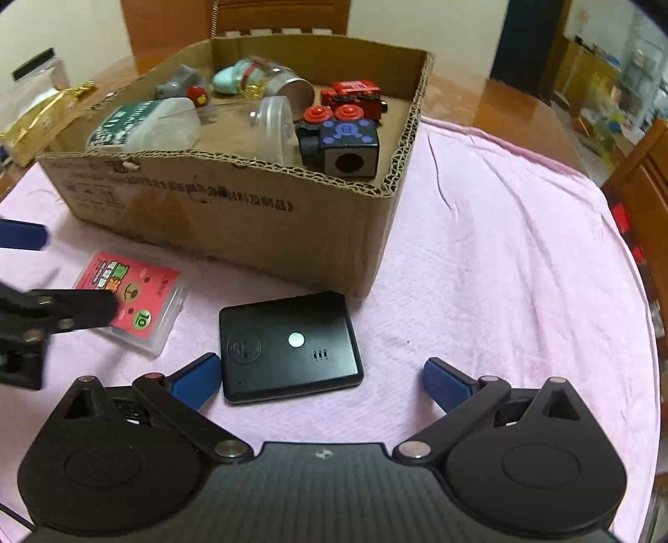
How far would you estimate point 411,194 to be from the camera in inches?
8.39

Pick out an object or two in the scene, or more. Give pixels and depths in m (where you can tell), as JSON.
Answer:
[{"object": "open cardboard box", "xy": [234, 217], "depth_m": 0.133}, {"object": "pink cloth", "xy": [501, 272], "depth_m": 0.178}, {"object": "gold package", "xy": [38, 121]}, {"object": "red card case", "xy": [134, 301], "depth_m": 0.154}, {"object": "black-and-blue cube", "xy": [349, 144], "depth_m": 0.168}]

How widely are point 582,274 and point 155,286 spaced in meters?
0.295

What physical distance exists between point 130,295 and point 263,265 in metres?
0.083

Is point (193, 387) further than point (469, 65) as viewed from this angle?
No

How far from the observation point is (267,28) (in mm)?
583

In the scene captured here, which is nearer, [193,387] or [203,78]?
[193,387]

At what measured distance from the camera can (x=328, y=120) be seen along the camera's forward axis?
0.586ft

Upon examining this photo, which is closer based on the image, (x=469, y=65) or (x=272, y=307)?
(x=272, y=307)

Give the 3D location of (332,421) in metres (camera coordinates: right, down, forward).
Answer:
(0.004, 0.063, 0.136)

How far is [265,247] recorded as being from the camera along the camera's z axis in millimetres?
146

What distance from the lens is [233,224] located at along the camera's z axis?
0.451 ft

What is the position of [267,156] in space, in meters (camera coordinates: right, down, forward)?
(-0.032, -0.072, 0.159)

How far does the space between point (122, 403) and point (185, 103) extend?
0.207m

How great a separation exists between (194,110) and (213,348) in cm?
17.8

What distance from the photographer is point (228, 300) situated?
0.547 ft

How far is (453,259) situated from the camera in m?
0.184

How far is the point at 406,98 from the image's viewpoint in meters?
0.272
